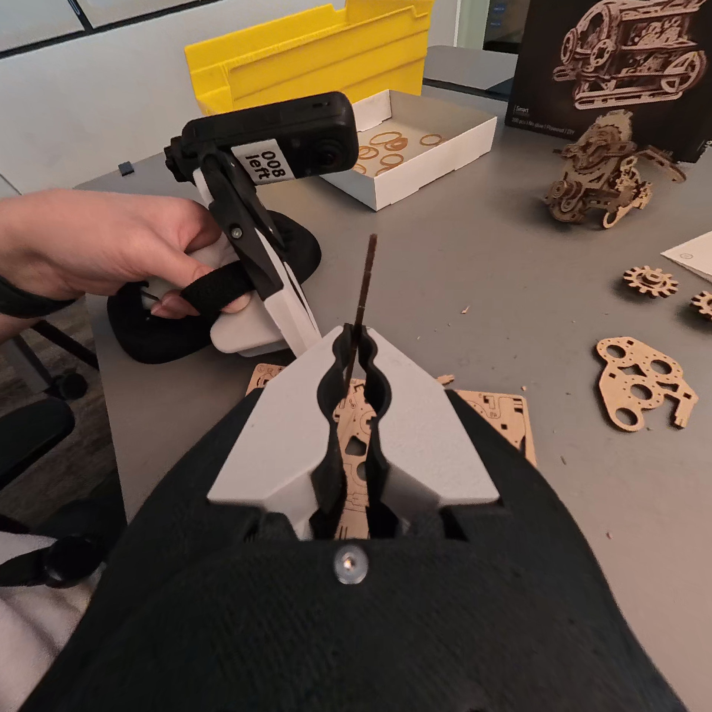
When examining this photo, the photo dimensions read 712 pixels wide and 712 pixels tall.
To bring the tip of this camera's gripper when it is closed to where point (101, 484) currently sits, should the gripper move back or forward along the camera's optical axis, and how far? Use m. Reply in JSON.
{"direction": "forward", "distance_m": 0.188}

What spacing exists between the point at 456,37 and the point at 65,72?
281.4 cm

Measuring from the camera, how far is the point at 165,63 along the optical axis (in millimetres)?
1919

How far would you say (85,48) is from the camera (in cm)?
170.6

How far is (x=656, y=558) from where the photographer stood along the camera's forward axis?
129 millimetres

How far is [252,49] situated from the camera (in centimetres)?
45.9

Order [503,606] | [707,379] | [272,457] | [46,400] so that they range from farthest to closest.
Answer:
[46,400] > [707,379] > [272,457] > [503,606]

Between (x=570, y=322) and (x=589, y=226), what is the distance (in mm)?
115

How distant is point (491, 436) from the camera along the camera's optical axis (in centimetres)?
7.9

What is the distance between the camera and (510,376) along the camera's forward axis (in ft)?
0.61

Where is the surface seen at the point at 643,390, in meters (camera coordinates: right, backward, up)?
(0.164, -0.170, -0.020)

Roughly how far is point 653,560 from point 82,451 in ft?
4.56

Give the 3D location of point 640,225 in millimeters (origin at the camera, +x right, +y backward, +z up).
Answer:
(234, -245, 107)

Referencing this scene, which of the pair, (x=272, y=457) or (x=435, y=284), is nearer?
(x=272, y=457)

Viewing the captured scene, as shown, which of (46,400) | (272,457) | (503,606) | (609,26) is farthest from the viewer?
(46,400)

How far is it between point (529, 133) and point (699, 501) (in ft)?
1.33

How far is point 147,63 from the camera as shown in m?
1.87

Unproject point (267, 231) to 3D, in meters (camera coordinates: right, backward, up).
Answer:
(-0.059, -0.198, 0.082)

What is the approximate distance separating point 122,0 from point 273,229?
2771 millimetres

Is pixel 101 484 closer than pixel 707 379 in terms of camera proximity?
No

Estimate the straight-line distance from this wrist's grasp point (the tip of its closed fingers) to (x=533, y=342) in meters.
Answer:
0.13

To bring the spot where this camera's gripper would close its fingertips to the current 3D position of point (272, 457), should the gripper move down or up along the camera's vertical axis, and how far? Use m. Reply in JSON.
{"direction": "down", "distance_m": 0.038}

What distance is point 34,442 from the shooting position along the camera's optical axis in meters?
0.34

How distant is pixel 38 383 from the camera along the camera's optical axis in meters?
1.06

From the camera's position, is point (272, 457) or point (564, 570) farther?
point (272, 457)

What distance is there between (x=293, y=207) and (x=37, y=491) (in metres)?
1.27

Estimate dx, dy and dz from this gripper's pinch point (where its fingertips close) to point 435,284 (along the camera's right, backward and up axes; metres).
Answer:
(0.065, -0.087, 0.044)
